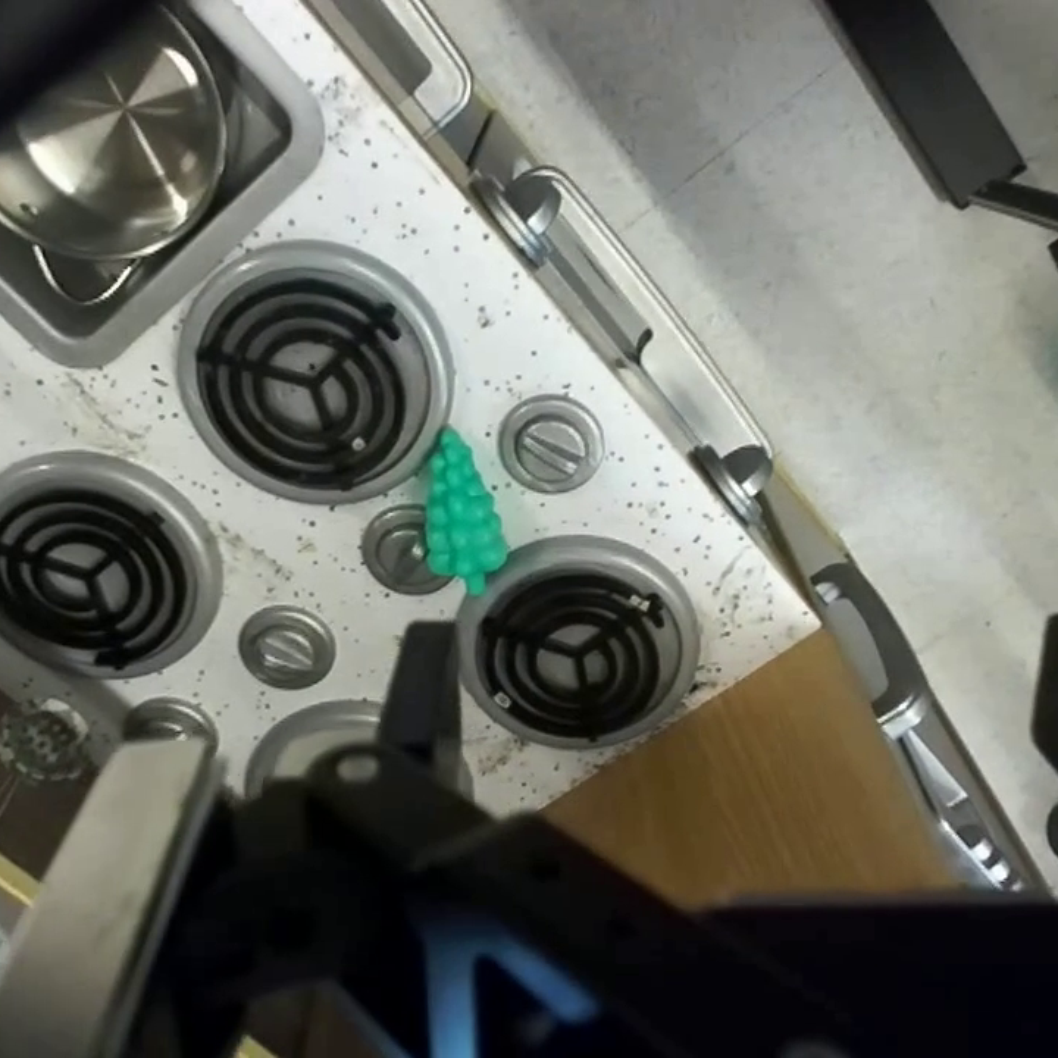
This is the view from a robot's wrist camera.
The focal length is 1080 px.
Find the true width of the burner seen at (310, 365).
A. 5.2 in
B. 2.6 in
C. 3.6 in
A
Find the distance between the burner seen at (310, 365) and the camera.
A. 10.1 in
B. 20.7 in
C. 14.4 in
B
